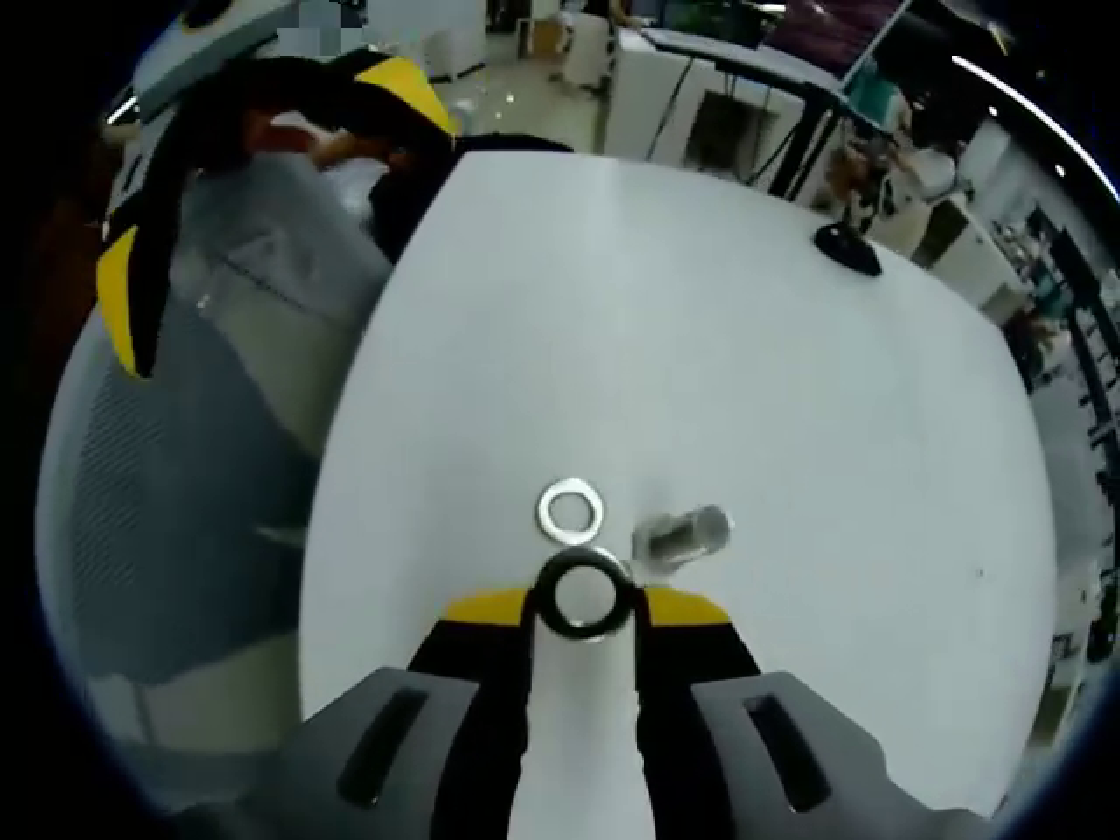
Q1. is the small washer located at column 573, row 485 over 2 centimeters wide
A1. yes

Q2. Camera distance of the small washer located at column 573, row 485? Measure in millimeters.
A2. 199 millimeters

